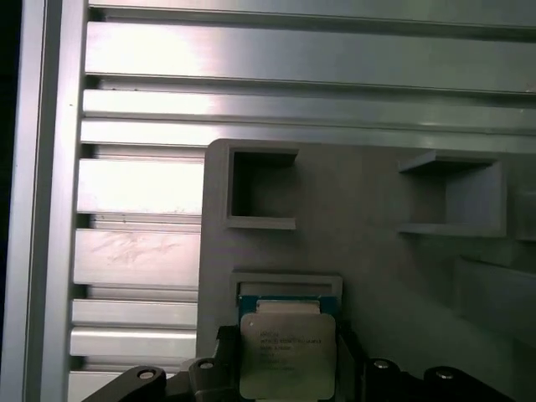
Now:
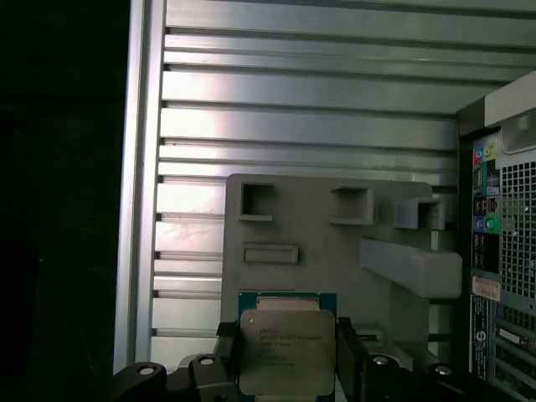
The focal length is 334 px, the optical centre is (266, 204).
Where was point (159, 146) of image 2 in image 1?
[84, 90]
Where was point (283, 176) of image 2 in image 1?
[312, 144]
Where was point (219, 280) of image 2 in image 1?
[193, 337]
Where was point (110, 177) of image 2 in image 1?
hidden
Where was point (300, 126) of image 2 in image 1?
[341, 55]
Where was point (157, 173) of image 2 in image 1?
[80, 140]
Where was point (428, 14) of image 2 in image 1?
out of view
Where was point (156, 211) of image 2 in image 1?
[76, 209]
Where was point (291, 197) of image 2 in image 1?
[328, 183]
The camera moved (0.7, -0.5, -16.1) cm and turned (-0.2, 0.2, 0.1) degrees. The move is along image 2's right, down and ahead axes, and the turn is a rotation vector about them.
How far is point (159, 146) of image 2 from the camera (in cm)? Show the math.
In image 1: (84, 90)
Lens distortion: small
Corrected for the turn = (84, 90) rotated by (0.2, -0.2, -0.1) degrees = (82, 89)
Parallax in x = 82 − 159 = -77 px
Pixels from centre = 82 − 266 = -184 px
Depth = (focal length × move right − pixels from centre × move ahead) ÷ parallax = (334 × 0.7 − (-184) × (-16.1)) ÷ (-77) = (233.8 − 2962.4) ÷ (-77) = -2728.6 ÷ (-77) = 35.4 cm
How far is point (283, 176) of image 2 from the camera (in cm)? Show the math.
In image 1: (312, 144)
Lens distortion: small
Corrected for the turn = (312, 144) rotated by (0.2, -0.2, -0.1) degrees = (311, 143)
Parallax in y = 143 − 176 = -33 px
Pixels from centre = 143 − 204 = -61 px
Depth = (focal length × move down − pixels from centre × move ahead) ÷ parallax = (334 × (-0.5) − (-61) × (-16.1)) ÷ (-33) = (-167 − 982.1) ÷ (-33) = -1149.1 ÷ (-33) = 34.8 cm
